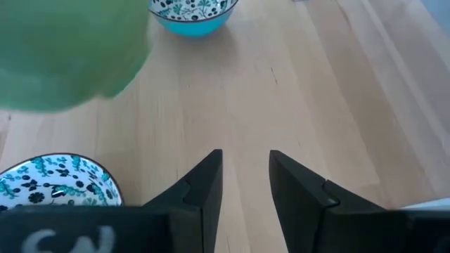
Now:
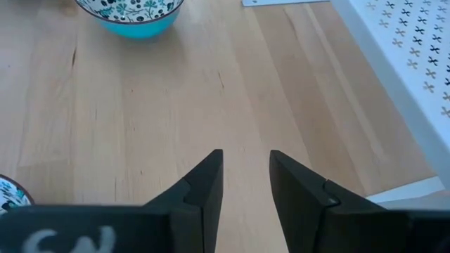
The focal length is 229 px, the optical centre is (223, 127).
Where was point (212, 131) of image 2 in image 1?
[267, 126]
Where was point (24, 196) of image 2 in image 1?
[109, 179]
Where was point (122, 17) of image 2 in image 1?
[178, 17]
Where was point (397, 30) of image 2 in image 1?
out of view
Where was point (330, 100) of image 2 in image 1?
[392, 95]
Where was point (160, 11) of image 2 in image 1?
[213, 9]
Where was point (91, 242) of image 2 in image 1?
on the gripper
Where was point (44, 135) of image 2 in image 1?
[114, 128]
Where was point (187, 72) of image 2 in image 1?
[240, 68]
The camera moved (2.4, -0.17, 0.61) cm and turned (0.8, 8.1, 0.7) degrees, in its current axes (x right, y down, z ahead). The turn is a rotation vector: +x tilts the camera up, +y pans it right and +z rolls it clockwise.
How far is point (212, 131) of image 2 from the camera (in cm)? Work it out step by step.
Same point in image 1: (267, 126)
Lens distortion: small
Corrected for the turn = (267, 126) rotated by (-0.8, -8.1, -0.7) degrees = (234, 129)
Parallax in x = 234 − 212 = 22 px
Pixels from centre = 234 − 223 = 11 px
Depth = (focal length × move right − pixels from centre × move ahead) / parallax = (229 × 2.4 − 11 × 0.61) / 22 = (549.6 − 6.71) / 22 = 542.89 / 22 = 24.7 cm
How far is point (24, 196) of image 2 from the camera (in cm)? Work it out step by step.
Same point in image 1: (109, 179)
Lens distortion: small
Corrected for the turn = (109, 179) rotated by (-0.8, -8.1, -0.7) degrees = (65, 189)
Parallax in x = 65 − 24 = 41 px
Pixels from centre = 65 − 223 = -158 px
Depth = (focal length × move right − pixels from centre × move ahead) / parallax = (229 × 2.4 − (-158) × 0.61) / 41 = (549.6 − (-96.38)) / 41 = 645.98 / 41 = 15.8 cm
